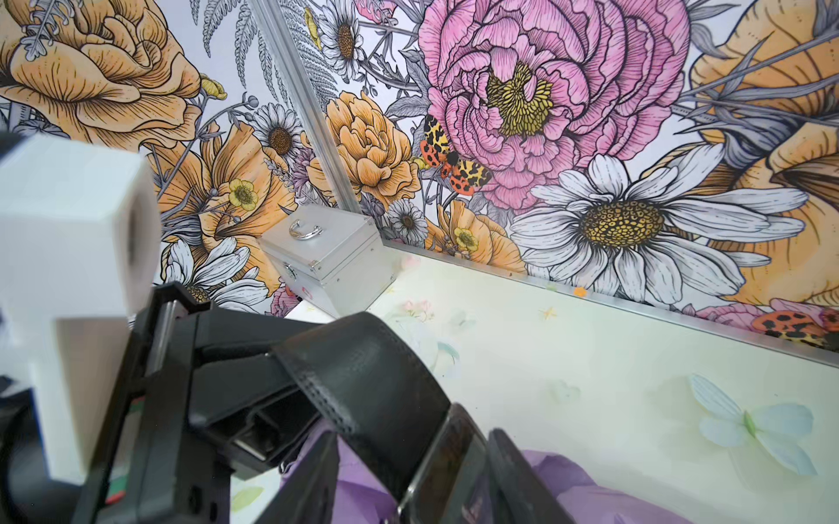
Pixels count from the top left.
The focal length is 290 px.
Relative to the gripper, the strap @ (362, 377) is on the left.
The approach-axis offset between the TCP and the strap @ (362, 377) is 1.4 cm.
